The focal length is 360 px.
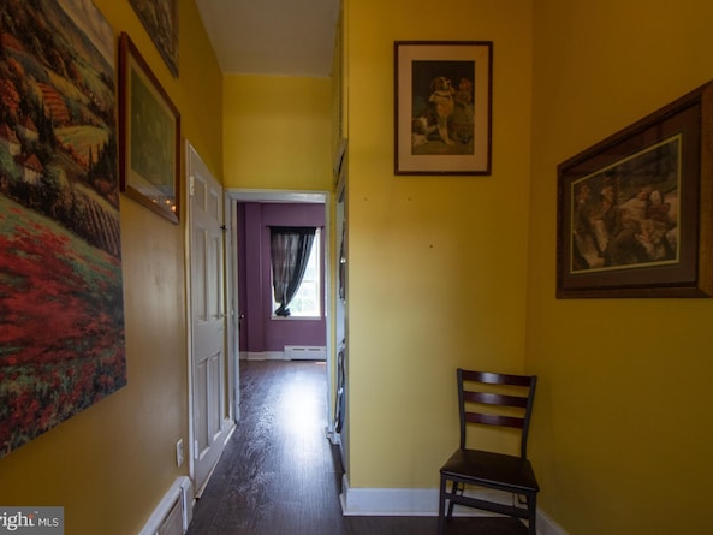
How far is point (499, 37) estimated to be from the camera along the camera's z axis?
79.1 inches

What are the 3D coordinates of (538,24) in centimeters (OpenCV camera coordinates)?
(100, -134, 195)

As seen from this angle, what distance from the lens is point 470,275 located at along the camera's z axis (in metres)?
2.06

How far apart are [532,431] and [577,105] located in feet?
5.48

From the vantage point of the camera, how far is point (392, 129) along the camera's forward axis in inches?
80.2

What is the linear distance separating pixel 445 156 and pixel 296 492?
2283 mm

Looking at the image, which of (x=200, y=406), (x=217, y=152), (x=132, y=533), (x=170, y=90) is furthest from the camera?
(x=217, y=152)

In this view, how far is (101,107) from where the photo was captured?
3.84 ft

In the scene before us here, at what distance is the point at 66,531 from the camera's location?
3.35 ft

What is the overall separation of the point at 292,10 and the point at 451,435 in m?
2.93

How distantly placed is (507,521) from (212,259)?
8.51 feet

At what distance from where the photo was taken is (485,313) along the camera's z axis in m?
2.07

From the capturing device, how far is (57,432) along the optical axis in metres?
0.98

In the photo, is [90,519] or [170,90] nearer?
[90,519]

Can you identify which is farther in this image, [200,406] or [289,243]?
[289,243]

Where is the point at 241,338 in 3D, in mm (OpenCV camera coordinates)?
(-2019, 1244, 6290)

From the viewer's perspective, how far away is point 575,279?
161 centimetres

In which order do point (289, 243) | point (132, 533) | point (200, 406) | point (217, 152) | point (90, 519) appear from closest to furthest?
point (90, 519) → point (132, 533) → point (200, 406) → point (217, 152) → point (289, 243)

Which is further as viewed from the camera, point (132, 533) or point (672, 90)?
point (132, 533)

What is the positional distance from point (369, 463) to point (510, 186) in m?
1.79

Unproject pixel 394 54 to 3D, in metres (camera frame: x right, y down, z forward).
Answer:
(0.22, -1.20, 2.01)

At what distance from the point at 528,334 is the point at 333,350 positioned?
1645 millimetres

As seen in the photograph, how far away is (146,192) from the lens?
5.00 ft
